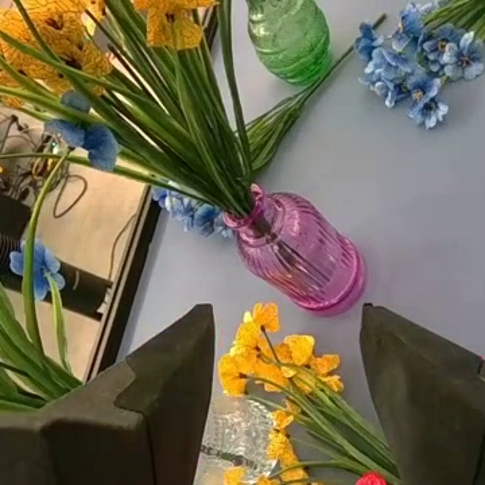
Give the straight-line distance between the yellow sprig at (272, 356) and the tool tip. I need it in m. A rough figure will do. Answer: 0.21 meters
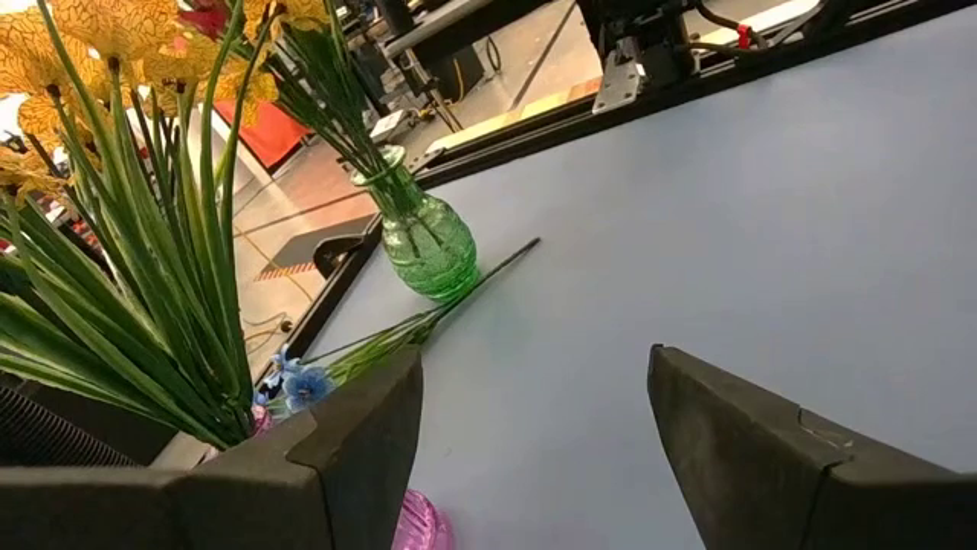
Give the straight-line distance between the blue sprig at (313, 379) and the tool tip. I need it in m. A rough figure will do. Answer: 0.28 meters
